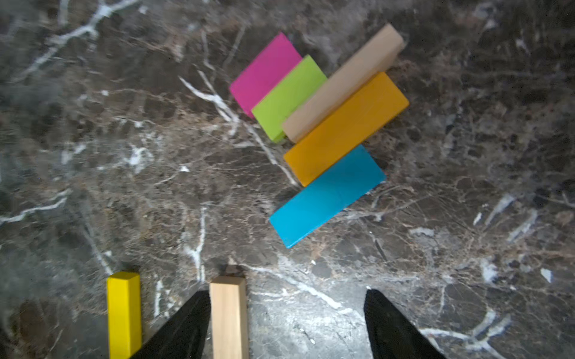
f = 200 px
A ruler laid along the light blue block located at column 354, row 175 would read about 8.9 cm.
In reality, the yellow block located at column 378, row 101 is 2.9 cm wide.
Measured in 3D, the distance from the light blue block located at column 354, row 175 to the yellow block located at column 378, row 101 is 5.1 cm.
